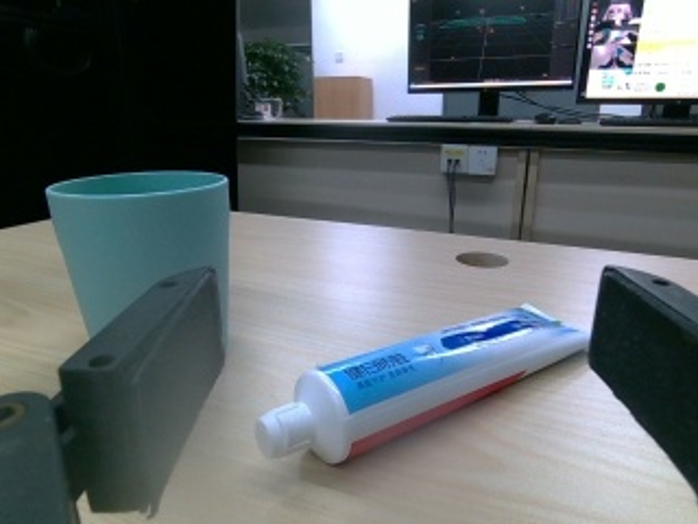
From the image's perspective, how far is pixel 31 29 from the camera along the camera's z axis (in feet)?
3.926

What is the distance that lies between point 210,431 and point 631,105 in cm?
174.1

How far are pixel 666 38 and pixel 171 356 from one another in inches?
70.40

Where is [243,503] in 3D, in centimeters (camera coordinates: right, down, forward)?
(-3.8, 8.8, 17.3)

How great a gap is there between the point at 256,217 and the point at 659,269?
461mm

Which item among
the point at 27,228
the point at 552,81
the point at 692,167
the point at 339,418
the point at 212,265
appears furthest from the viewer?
the point at 552,81

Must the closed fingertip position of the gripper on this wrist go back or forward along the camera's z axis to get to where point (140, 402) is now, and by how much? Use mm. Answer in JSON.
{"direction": "back", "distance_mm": 49}

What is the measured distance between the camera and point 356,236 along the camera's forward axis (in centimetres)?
52.8

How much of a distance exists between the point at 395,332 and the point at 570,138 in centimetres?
96.7

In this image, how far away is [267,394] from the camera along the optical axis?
0.239m

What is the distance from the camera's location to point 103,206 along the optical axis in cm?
20.8

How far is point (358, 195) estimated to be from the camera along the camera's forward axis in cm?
160.5

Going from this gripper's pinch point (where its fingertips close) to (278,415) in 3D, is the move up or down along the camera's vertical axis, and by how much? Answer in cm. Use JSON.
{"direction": "down", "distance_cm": 5.1}

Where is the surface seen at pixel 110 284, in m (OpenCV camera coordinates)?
(-0.110, 0.011, 0.223)

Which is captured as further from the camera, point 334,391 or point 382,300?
point 382,300

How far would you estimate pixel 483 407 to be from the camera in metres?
0.226

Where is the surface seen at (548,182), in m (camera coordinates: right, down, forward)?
(0.594, -0.237, 1.386)

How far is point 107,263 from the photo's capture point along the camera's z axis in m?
0.218

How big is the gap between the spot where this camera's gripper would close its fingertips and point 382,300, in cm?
24.4

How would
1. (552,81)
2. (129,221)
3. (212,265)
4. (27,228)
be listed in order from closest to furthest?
(129,221)
(212,265)
(27,228)
(552,81)

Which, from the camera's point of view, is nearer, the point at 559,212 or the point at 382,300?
the point at 382,300

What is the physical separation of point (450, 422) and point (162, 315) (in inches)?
6.87

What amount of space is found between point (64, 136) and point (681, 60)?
1813mm

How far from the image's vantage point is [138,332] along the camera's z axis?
68 mm

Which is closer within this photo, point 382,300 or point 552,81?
point 382,300

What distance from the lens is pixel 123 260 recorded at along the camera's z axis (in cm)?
21.8

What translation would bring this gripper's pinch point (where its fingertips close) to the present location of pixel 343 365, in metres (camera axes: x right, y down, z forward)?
(-0.015, 0.036, 0.082)
